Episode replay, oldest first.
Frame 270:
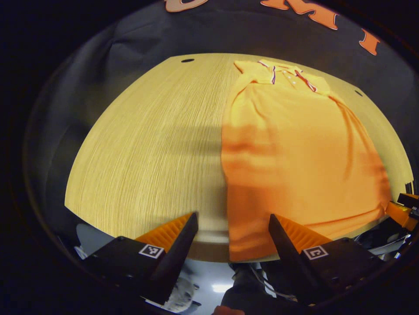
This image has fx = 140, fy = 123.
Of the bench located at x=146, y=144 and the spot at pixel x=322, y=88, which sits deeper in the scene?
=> spot at pixel x=322, y=88
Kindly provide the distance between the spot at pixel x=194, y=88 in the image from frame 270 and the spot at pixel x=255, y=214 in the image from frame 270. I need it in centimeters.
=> 31.3
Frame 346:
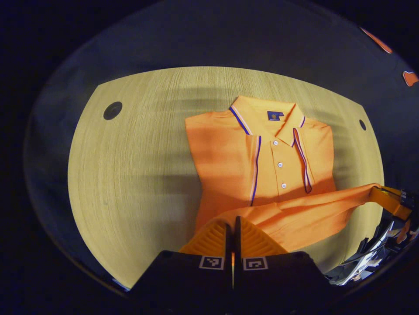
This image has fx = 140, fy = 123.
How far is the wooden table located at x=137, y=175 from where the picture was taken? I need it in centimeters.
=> 23.3
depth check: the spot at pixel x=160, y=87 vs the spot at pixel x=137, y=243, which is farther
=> spot at pixel x=160, y=87
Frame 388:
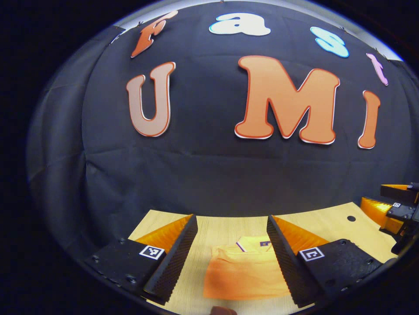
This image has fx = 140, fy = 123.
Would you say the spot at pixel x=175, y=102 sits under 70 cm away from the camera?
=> Yes.
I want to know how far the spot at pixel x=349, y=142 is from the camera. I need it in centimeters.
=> 33.8
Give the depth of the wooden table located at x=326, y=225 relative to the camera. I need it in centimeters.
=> 37.1
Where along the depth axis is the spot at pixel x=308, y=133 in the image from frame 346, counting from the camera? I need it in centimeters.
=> 25.4
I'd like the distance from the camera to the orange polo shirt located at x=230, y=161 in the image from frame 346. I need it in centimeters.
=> 23.7
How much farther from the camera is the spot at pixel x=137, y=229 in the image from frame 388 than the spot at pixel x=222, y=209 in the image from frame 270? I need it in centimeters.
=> 31.8
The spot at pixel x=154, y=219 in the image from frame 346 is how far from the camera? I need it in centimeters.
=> 21.3
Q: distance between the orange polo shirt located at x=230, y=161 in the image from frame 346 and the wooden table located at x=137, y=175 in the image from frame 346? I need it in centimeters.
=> 17.1
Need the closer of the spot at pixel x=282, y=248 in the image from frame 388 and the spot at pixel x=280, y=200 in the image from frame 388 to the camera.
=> spot at pixel x=282, y=248 in the image from frame 388
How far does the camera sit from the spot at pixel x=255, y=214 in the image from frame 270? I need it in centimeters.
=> 14.0
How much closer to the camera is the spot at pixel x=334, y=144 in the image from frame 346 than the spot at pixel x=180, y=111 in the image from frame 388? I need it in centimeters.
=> 18.4
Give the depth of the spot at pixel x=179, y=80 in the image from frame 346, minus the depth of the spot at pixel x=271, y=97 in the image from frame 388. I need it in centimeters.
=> -5.9
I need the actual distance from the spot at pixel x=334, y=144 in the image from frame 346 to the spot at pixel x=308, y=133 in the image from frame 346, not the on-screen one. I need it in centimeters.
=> 10.3
